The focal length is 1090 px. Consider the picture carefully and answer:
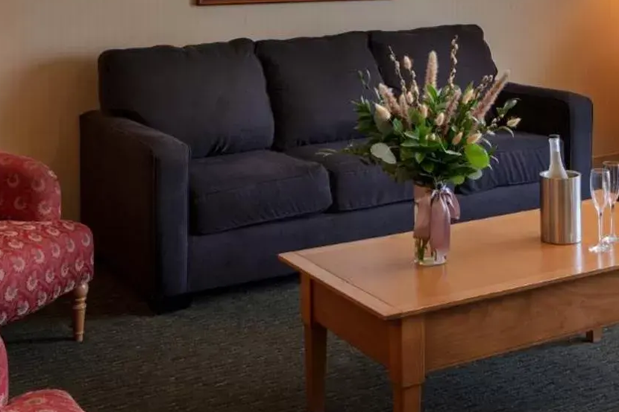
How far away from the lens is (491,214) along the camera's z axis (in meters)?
4.81

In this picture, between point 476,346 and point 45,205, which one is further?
point 45,205

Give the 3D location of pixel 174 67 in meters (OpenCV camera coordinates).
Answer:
(-0.58, -0.60, 4.68)

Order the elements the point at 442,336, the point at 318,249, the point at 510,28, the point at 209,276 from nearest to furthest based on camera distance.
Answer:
the point at 442,336 → the point at 318,249 → the point at 209,276 → the point at 510,28

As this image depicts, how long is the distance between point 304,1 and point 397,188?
1275 mm

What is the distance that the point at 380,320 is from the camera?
108 inches

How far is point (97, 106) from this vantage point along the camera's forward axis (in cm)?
491

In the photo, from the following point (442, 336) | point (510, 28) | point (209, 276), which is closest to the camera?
point (442, 336)

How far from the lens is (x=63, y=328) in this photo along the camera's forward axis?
4.00m

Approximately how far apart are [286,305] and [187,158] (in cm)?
68

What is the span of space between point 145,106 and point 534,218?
6.00 feet

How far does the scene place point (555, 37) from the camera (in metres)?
6.00

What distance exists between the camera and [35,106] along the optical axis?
4.81 metres

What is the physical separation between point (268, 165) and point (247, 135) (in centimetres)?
39

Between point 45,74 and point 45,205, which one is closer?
point 45,205

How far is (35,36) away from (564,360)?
105 inches

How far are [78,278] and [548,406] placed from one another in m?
1.61

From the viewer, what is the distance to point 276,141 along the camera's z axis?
4878 mm

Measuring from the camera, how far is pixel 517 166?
15.7 feet

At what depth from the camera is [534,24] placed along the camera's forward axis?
593cm

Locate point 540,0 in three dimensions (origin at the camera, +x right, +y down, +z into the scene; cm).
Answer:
(129, -115, 592)

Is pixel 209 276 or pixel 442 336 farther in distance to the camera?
pixel 209 276

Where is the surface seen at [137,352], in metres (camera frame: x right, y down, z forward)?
(-0.57, 0.49, 3.76)
